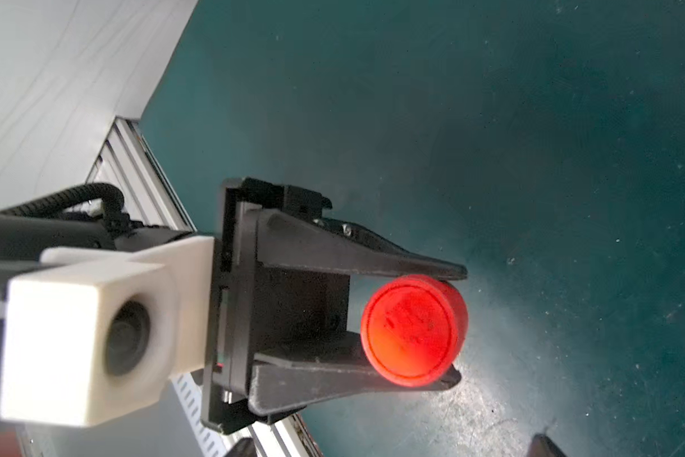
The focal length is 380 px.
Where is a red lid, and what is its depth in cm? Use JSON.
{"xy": [414, 325], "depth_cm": 12.5}
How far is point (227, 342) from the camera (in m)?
0.159
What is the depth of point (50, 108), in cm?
50.5
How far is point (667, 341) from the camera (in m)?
0.244
